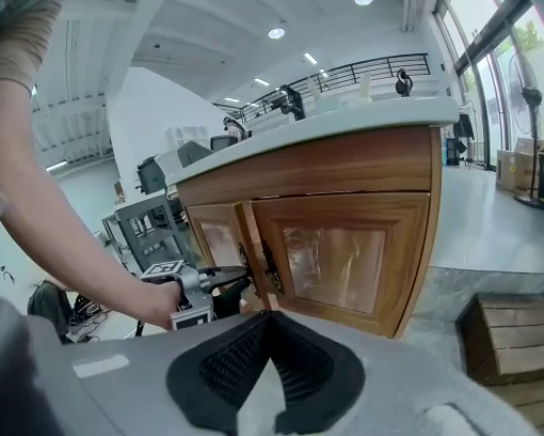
Out of the spot at pixel 316,261 and the spot at pixel 379,124, the one further from the camera is the spot at pixel 316,261.
Of the two, the spot at pixel 224,193 and the spot at pixel 290,165, the farther is the spot at pixel 224,193.
A string stretched from the spot at pixel 379,124 to the spot at pixel 164,98 would measure 187 inches.
The z-distance from the camera to the cabinet seen at 346,253 is 10 inches.
By my estimate, the spot at pixel 410,304 is 8 inches from the camera.
